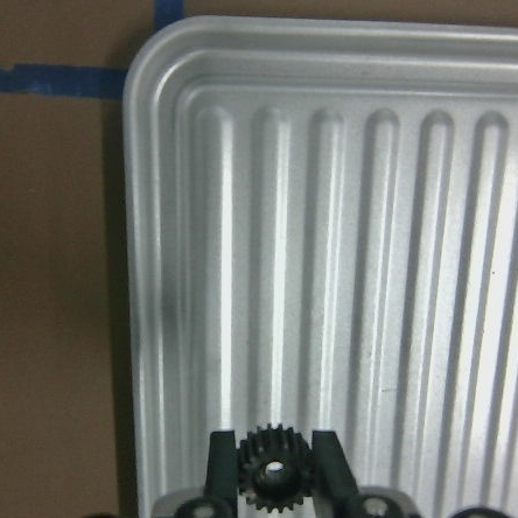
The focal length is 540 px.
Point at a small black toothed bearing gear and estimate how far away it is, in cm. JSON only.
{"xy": [275, 462], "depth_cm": 14.3}
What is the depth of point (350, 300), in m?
0.207
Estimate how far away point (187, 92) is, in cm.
18.5
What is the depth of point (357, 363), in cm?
21.3
